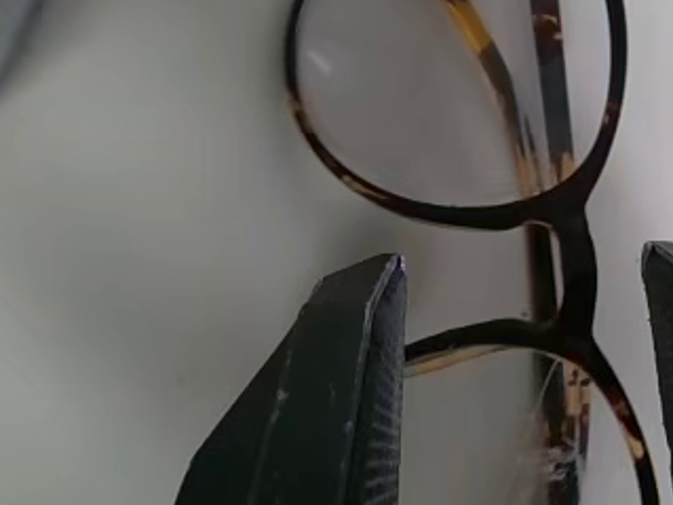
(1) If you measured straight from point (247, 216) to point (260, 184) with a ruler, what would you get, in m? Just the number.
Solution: 0.005
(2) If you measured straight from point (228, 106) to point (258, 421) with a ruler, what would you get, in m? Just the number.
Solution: 0.064
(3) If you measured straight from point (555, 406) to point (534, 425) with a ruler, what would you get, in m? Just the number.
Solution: 0.005
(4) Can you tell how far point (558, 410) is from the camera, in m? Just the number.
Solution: 0.128
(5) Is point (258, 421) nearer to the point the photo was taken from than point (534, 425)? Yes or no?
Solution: yes
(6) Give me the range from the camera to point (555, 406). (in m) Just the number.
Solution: 0.128
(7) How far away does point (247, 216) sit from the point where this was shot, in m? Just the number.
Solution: 0.121
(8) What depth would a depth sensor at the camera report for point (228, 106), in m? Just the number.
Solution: 0.122
